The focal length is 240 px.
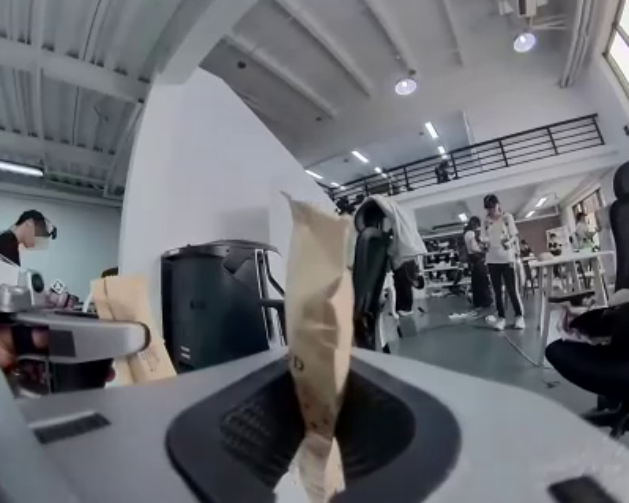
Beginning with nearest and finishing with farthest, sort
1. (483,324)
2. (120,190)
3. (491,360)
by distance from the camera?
(491,360) < (483,324) < (120,190)

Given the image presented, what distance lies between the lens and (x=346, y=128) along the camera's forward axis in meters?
7.047

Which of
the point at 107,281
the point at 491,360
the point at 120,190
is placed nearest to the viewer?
the point at 107,281

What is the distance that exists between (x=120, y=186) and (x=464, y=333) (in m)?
5.403

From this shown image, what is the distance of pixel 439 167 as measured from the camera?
549.0cm

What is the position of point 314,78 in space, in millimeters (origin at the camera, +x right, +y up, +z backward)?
(-17, 4803, -5582)

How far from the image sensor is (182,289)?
1270 mm

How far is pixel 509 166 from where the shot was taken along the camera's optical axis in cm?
403.4

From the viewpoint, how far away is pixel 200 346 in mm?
1170

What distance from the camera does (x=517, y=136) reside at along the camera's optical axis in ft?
13.067

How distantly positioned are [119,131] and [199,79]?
50.16 inches

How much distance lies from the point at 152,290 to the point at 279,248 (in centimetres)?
119.8

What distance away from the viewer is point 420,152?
22.933 feet

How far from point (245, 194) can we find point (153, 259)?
70.04 inches

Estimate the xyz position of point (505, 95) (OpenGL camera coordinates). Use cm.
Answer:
(460.5, 364.4, -400.4)

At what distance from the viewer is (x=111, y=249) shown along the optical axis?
3511 mm

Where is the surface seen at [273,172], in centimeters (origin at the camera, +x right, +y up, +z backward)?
(-61.9, 117.4, -338.9)

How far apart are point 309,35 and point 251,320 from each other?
20.268 feet

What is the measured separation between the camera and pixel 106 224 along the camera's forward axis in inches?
137.03

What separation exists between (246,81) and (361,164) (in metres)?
4.766

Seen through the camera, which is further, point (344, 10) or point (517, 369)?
point (344, 10)

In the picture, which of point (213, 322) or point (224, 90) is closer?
point (213, 322)
